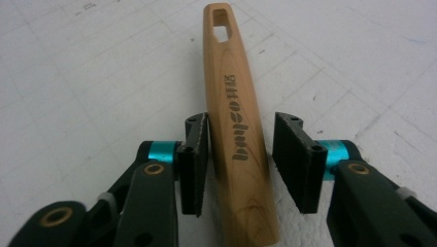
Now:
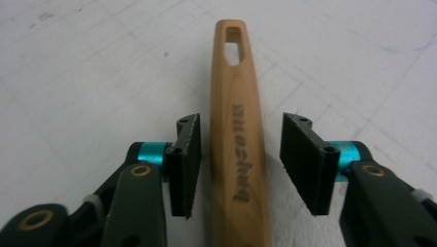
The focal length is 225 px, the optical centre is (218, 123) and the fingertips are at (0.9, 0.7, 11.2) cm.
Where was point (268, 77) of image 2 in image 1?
[288, 63]
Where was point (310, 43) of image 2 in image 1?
[332, 33]
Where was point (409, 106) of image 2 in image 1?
[435, 95]
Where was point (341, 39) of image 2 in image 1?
[364, 30]
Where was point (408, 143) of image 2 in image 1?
[432, 131]
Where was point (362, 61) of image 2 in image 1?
[385, 51]
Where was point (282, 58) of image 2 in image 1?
[303, 46]
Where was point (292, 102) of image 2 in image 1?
[310, 86]
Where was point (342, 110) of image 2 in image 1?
[362, 96]
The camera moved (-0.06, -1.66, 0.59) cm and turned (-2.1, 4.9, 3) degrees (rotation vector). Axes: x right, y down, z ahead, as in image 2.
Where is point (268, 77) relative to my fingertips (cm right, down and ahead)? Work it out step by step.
Match in image 1: (288, 63)
Lens distortion: small
Corrected for the turn = (288, 63) rotated by (2.1, -4.9, -3) degrees = (265, 52)
Shift in y = 52 - 77 = -25 px
Pixels from centre = 52 - 123 = -71 px
Depth = (focal length · move down - pixels from centre · move ahead) / shift = (225 · (-1.66) - (-71) · 0.59) / (-25) = (-373.5 - (-41.89)) / (-25) = -331.61 / (-25) = 13.3 cm
Right of the camera = (x - centre x) · depth / focal length = (268 - 218) · 13.3 / 225 = 3.0 cm
Down from the camera = (y - centre y) · depth / focal length = (77 - 123) · 13.3 / 225 = -2.7 cm
Offset = (right, down, depth) - fingertips = (3.0, -2.7, 13.3) - (0.9, 0.7, 11.2) = (2.1, -3.4, 2.1) cm
Between the fingers? no
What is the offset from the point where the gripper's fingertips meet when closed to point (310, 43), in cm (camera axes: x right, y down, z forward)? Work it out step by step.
Match in image 1: (332, 33)
Lens distortion: small
Corrected for the turn = (332, 33) rotated by (2.1, -4.9, -3) degrees = (305, 22)
Shift in y = 22 - 43 = -21 px
Pixels from centre = 22 - 123 = -101 px
Depth = (focal length · move down - pixels from centre · move ahead) / shift = (225 · (-1.66) - (-101) · 0.59) / (-21) = (-373.5 - (-59.59)) / (-21) = -313.91 / (-21) = 14.9 cm
Right of the camera = (x - centre x) · depth / focal length = (310 - 218) · 14.9 / 225 = 6.1 cm
Down from the camera = (y - centre y) · depth / focal length = (43 - 123) · 14.9 / 225 = -5.3 cm
Offset = (right, down, depth) - fingertips = (6.1, -5.3, 14.9) - (0.9, 0.7, 11.2) = (5.2, -6.0, 3.7) cm
Between the fingers? no
